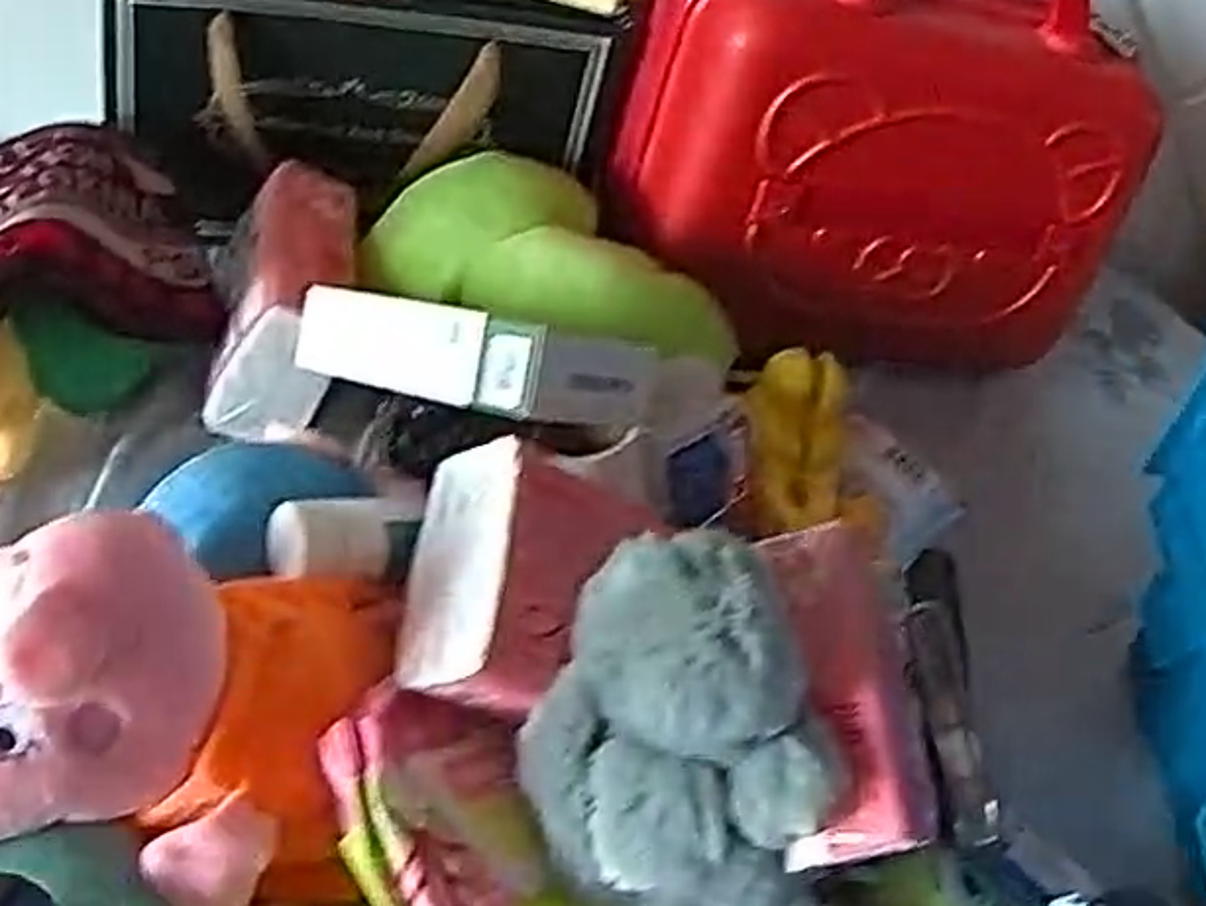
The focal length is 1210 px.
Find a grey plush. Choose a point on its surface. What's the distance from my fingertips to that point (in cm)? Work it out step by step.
Where the fingertips would meet: at (552, 858), depth ≈ 13.1 cm
Grey plush: at (680, 759), depth ≈ 37.6 cm
Forward = object depth - fingertip depth = 37.6 - 13.1 = 24.5 cm
Right of the fingertips ≈ 4.0 cm
Down from the fingertips ≈ 3.3 cm
Distance = √(forward² + right² + down²) = √(24.5² + 4.0² + 3.3²) = 25.0 cm
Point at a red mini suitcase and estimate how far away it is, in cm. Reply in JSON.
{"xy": [900, 156], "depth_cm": 58.9}
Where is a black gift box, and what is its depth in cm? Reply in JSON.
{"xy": [354, 77], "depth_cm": 59.5}
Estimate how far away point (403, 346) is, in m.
0.478
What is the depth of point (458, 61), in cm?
59.4
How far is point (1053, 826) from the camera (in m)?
0.541
